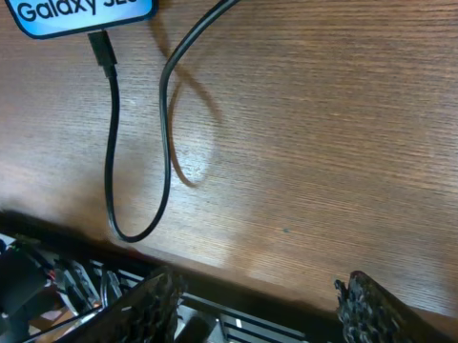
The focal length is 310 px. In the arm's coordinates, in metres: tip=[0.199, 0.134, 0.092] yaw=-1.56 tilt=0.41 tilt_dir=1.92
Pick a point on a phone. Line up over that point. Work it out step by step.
Phone: at (49, 18)
Where the gripper would land: (333, 143)
Offset right in the picture ≈ -0.151 m
Offset up in the picture ≈ 0.061 m
Picture right, in the arm's axes = (cos(yaw), sin(yaw)) = (cos(-1.56), sin(-1.56)) = (0.011, -1.000)
Picture up, in the arm's axes = (-sin(yaw), cos(yaw)) = (1.000, 0.011)
Move = offset right · picture right + offset up · picture up = -0.151 · (0.011, -1.000) + 0.061 · (1.000, 0.011) = (0.059, 0.152) m
New position = tip + move = (0.199, 0.134) + (0.059, 0.152) = (0.258, 0.286) m
Length of the move = √(0.059² + 0.152²) = 0.163 m
Already lined up (within 0.02 m)? 0.163 ≥ 0.02, so no
